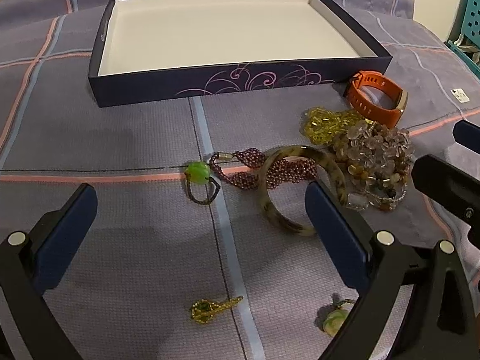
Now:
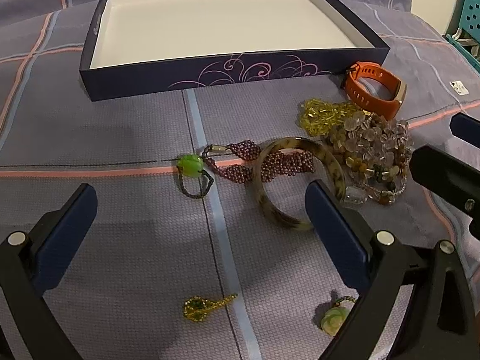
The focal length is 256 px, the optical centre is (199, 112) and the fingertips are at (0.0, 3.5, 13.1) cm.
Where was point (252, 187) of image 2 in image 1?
[257, 193]
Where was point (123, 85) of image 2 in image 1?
[130, 93]
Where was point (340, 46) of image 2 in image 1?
[344, 55]
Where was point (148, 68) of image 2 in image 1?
[156, 76]
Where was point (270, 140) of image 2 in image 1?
[275, 148]
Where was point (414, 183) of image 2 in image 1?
[415, 191]
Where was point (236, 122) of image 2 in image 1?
[242, 130]
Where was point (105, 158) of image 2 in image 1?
[114, 164]
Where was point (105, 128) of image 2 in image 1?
[113, 134]
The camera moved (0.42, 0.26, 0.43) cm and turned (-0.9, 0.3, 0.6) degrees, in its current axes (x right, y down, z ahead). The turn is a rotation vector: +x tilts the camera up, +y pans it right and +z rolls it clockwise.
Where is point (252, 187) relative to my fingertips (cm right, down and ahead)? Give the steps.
Same point in image 1: (257, 193)
Lens distortion: small
Corrected for the turn = (257, 193) rotated by (0.9, -0.3, -0.6) degrees = (256, 188)
Parallax in x = 256 - 252 = 4 px, too small to triangulate
Estimated depth: about 14.8 cm
Right of the camera: about 3.2 cm
Down from the camera: about 4.5 cm
Offset = (right, down, depth) - fingertips = (3.2, 4.5, 14.8) - (0.0, 3.5, 13.1) = (3.2, 1.0, 1.7) cm
Between the fingers? maybe
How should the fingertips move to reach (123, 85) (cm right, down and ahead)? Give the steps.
Same point in image 1: (130, 93)
Lens distortion: small
Corrected for the turn = (130, 93) rotated by (0.9, -0.3, -0.6) degrees = (128, 90)
Parallax in x = 128 - 123 = 5 px, too small to triangulate
Estimated depth: about 19.2 cm
Right of the camera: about -5.9 cm
Down from the camera: about -2.1 cm
Offset = (right, down, depth) - fingertips = (-5.9, -2.1, 19.2) - (0.0, 3.5, 13.1) = (-5.9, -5.6, 6.1) cm
Between the fingers? no
